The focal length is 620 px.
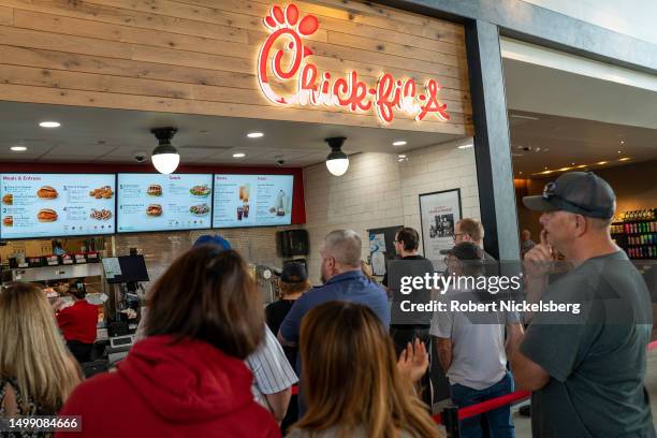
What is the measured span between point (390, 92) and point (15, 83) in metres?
2.73

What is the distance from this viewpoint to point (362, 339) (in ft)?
4.64

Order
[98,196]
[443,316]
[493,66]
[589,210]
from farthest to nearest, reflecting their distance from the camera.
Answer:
[98,196] > [493,66] > [443,316] > [589,210]

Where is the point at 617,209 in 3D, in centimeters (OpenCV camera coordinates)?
(848, -27, 1806)

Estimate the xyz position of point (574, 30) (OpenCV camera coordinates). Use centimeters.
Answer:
(260, -199, 652)

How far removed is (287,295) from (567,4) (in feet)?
16.0

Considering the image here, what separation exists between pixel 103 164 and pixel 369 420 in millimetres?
6580

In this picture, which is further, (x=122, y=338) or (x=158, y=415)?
(x=122, y=338)

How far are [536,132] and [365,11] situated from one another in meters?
5.90

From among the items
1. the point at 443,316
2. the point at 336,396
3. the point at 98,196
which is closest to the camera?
the point at 336,396

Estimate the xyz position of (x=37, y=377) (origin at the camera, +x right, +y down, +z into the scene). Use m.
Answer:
(-0.99, 0.54, 2.09)

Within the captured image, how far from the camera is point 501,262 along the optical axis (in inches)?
200

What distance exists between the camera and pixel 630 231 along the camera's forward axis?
17.2 m

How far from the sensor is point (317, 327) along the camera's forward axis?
57.1 inches

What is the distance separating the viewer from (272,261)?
8734 mm

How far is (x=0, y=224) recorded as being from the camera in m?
6.46

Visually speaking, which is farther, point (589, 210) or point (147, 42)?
point (147, 42)

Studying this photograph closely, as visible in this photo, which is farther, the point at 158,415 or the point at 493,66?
the point at 493,66

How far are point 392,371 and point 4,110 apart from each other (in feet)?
9.66

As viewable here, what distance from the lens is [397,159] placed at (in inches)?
259

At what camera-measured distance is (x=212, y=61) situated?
3949 mm

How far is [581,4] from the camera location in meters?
6.76

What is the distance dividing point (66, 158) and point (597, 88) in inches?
244
